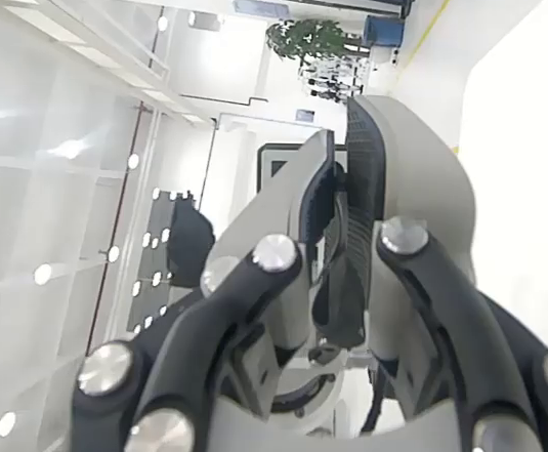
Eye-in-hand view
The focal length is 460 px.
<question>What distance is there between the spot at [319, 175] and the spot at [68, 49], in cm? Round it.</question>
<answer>Estimated: 650 cm.</answer>
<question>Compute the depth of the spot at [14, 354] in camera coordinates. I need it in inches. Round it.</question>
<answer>Looks like 236 in.</answer>
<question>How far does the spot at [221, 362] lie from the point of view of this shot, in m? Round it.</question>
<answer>It's about 0.08 m away.</answer>
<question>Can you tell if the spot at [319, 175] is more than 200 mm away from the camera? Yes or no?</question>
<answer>No.</answer>
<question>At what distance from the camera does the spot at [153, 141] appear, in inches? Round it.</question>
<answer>Depth: 284 in.</answer>
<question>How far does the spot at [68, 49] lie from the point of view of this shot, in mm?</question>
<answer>Close to 5672 mm.</answer>
